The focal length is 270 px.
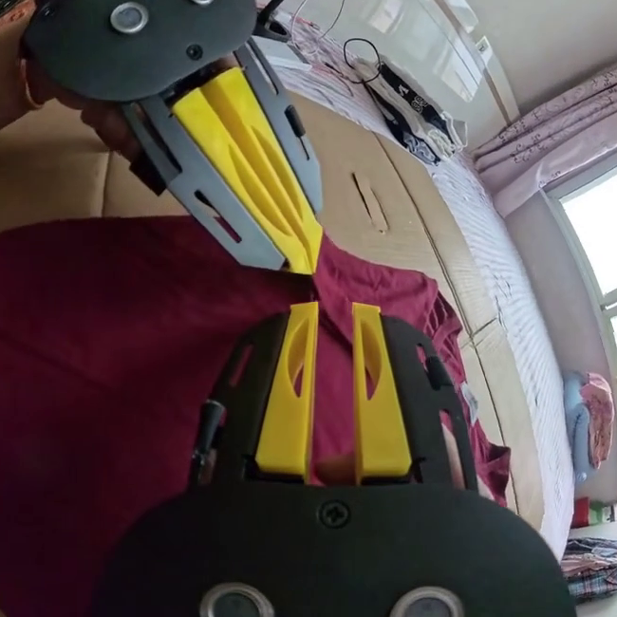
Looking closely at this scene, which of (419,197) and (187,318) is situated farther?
(419,197)

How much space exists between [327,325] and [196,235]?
182mm

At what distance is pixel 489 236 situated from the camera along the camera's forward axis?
145.7cm

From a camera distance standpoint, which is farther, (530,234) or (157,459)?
(530,234)

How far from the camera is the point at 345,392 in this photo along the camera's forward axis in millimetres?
298

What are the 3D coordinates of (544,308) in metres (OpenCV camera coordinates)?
(2.450, 0.005, 2.113)

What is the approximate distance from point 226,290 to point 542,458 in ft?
5.028

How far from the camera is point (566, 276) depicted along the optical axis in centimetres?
192.9

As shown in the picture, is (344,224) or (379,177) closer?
(344,224)

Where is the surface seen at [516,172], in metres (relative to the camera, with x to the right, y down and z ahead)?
(2.100, -1.408, 1.996)

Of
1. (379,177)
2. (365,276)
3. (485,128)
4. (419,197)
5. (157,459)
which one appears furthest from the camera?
(485,128)

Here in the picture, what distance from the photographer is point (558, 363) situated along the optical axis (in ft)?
6.493

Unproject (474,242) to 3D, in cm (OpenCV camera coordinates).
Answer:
(81.4, -32.9, 113.8)

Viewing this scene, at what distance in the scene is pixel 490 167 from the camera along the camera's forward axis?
2.173 m

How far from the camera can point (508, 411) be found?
25.13 inches

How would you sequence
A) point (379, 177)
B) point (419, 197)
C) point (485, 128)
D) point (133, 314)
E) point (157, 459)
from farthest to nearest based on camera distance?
1. point (485, 128)
2. point (419, 197)
3. point (379, 177)
4. point (133, 314)
5. point (157, 459)

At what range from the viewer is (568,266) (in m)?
1.903

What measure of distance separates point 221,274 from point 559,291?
3.172m

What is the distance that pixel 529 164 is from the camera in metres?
1.878

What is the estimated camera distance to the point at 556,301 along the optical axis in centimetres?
202.0

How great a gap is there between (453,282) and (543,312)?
2503 millimetres

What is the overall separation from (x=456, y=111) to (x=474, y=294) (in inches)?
81.09

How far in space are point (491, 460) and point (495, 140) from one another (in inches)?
119.32
